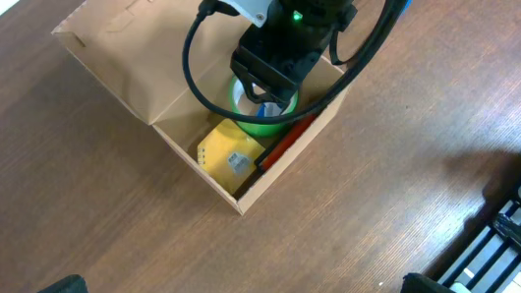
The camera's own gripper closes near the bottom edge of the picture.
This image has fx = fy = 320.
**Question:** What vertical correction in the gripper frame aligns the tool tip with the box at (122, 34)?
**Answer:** Up 5.8 centimeters.

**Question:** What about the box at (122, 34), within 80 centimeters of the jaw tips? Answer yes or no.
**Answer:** Yes.

